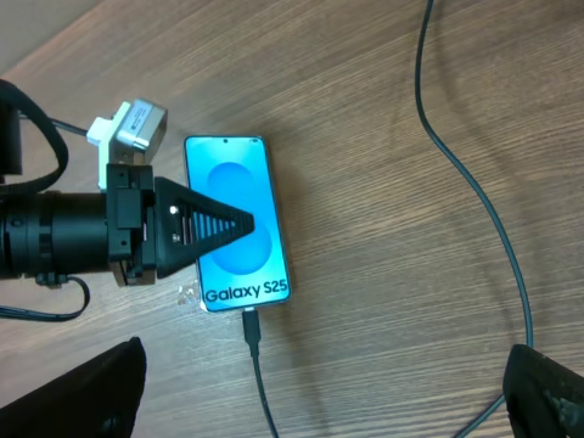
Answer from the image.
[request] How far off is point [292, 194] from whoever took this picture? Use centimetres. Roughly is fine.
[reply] 34 centimetres
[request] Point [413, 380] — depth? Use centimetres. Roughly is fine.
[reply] 27 centimetres
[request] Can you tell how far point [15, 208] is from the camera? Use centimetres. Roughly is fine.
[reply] 26 centimetres
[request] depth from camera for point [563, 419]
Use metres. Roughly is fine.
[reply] 0.07 metres
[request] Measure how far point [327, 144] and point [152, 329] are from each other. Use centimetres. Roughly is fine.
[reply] 24 centimetres
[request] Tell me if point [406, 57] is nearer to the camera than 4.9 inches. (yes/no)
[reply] No
